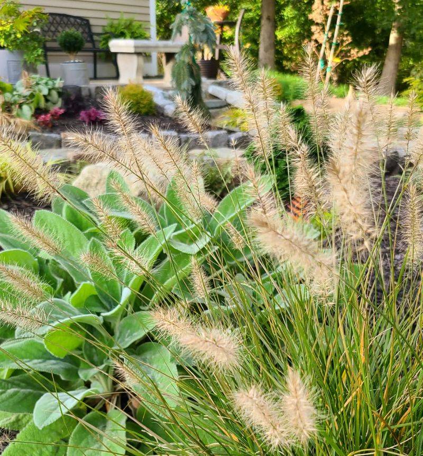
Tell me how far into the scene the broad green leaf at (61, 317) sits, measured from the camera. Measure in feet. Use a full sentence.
Relative to the camera, the broad green leaf at (61, 317) sits at a depth of 4.3 feet.
